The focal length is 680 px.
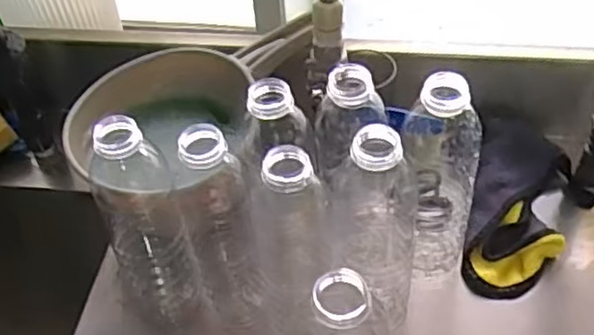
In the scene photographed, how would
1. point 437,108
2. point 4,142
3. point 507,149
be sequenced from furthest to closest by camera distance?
point 4,142
point 507,149
point 437,108

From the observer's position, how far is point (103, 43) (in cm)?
74.2

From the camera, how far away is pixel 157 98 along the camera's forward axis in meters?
0.675

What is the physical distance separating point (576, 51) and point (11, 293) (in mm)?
814

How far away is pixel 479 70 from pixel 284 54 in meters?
0.304

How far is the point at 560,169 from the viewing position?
2.188 ft

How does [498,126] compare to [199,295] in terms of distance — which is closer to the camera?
[199,295]

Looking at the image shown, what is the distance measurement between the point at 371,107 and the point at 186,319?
25.3 cm

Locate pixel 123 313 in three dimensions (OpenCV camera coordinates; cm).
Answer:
(-15.1, 12.7, 59.0)

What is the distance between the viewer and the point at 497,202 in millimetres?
632

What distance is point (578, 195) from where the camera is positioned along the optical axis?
0.662 m

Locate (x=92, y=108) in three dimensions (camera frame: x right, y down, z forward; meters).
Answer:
(-0.191, -0.055, 0.634)

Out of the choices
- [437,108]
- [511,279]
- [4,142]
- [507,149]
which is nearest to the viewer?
[437,108]

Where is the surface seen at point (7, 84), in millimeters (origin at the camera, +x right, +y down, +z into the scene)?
(-278, -80, 652)

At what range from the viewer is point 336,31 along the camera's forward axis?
0.559 m

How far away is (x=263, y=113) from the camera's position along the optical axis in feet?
1.592

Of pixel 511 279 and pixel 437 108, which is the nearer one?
pixel 437 108

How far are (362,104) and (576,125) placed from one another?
0.346m

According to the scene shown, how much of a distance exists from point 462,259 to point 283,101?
0.242 m

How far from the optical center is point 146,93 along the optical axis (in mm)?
670

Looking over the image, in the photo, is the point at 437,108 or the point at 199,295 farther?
the point at 199,295

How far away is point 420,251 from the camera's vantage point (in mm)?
612

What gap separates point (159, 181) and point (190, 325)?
0.164 metres
